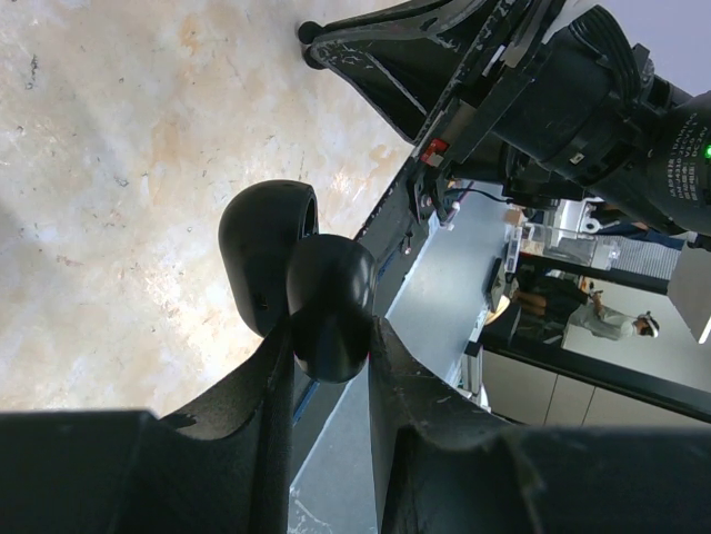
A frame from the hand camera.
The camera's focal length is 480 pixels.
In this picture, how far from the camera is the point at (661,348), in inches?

172.4in.

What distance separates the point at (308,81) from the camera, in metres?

It's about 0.292m away.

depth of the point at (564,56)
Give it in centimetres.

I'd estimate 20.7cm.

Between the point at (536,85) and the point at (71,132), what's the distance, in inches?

7.5in

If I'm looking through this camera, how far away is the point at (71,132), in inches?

6.8in, roughly.

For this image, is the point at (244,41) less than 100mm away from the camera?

no

